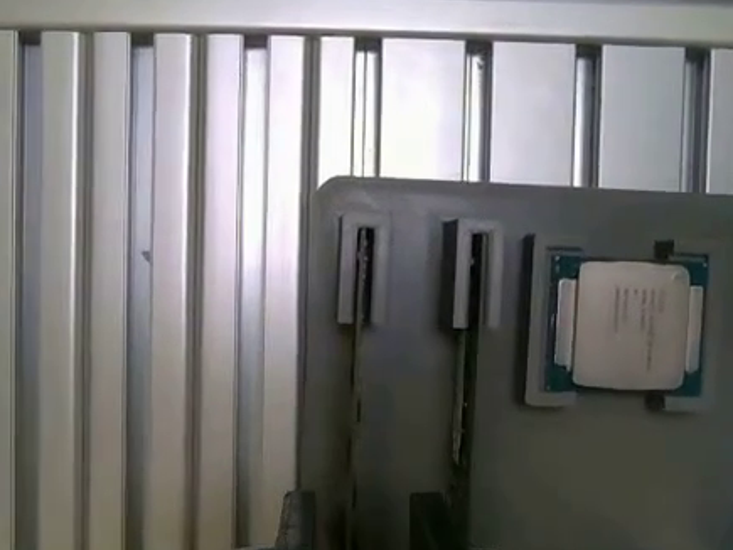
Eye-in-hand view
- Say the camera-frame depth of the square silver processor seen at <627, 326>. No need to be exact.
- approx. 0.22 meters
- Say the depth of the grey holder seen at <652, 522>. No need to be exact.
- approx. 0.24 meters
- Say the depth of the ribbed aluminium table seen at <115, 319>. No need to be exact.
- approx. 0.23 meters
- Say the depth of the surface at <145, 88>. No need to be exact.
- approx. 0.24 meters
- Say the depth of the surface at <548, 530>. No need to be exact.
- approx. 0.23 meters
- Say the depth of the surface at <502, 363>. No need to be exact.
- approx. 0.23 meters
